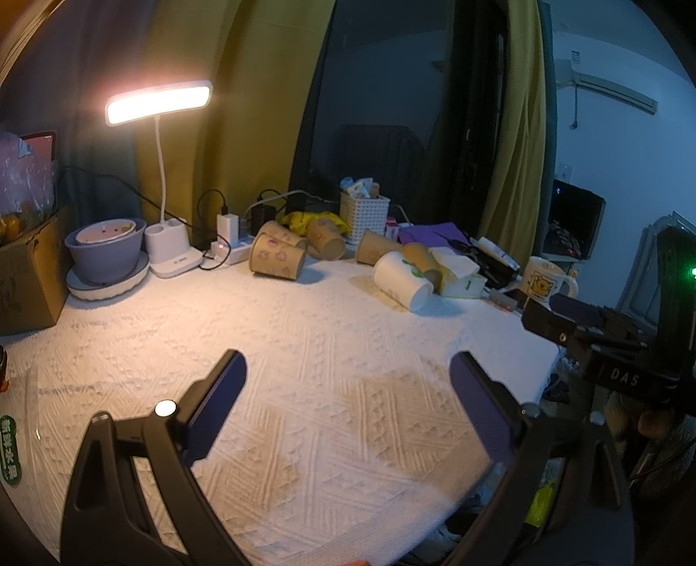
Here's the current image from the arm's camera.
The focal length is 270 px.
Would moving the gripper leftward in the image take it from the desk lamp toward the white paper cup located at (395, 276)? No
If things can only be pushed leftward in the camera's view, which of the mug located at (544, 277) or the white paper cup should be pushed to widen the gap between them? The white paper cup
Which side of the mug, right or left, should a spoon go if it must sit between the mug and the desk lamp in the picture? Left
